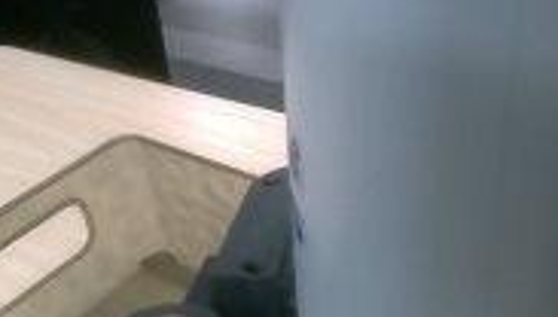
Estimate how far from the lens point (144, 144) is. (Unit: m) 0.333 meters
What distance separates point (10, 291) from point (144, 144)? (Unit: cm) 11.3 centimeters
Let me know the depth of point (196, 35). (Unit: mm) 2289 millimeters
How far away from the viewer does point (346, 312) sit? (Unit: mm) 65 millimeters
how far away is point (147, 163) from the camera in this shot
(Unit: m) 0.338 meters
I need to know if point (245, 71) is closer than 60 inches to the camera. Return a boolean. false
